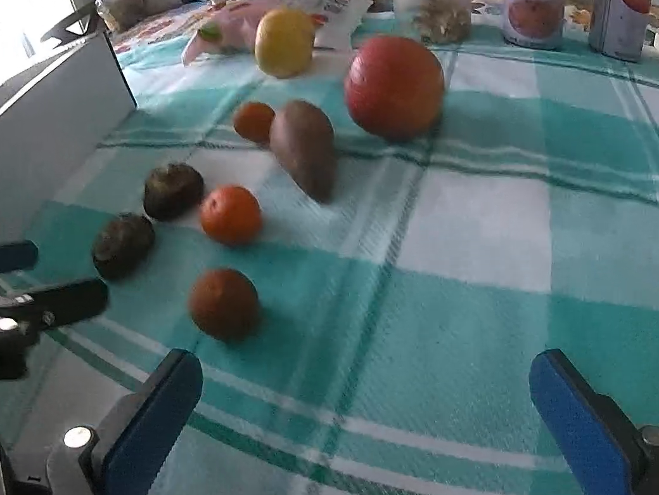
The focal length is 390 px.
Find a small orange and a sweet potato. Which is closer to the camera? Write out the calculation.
Small orange: pixel (253, 120), depth ~ 25.2 cm
Sweet potato: pixel (304, 148), depth ~ 21.1 cm
Depths: 21.1 < 25.2
Answer: sweet potato
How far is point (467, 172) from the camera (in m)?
0.217
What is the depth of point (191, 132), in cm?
29.5
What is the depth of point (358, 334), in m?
0.159
